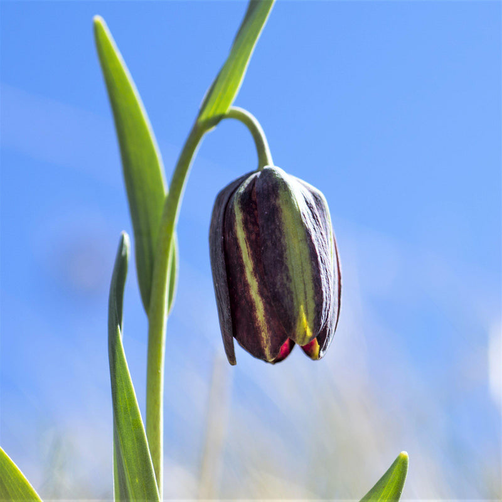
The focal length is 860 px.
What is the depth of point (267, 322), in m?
0.12
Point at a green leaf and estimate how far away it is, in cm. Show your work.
Pixel: (134, 159)
Endpoints: (101, 18), (169, 309)
Span in the image = √((169 - 101)² + (309 - 18)²) = 299 px
Actual span ≈ 5.1 cm
Depth = focal length × actual span / span in the image = 860 × 5.1 / 299 = 14.7 cm
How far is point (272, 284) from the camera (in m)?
0.12
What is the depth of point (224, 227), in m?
0.12
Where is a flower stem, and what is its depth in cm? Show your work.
Pixel: (165, 273)
Endpoints: (159, 493), (234, 107)
Span in the image = √((234 - 159)² + (493 - 107)²) = 393 px
Actual span ≈ 5.9 cm
Depth = focal length × actual span / span in the image = 860 × 5.9 / 393 = 12.9 cm
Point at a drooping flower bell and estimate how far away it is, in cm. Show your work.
Pixel: (275, 266)
Endpoints: (263, 168), (284, 356)
Span in the image = √((284 - 263)² + (356 - 168)²) = 189 px
Actual span ≈ 2.6 cm
Depth = focal length × actual span / span in the image = 860 × 2.6 / 189 = 11.8 cm
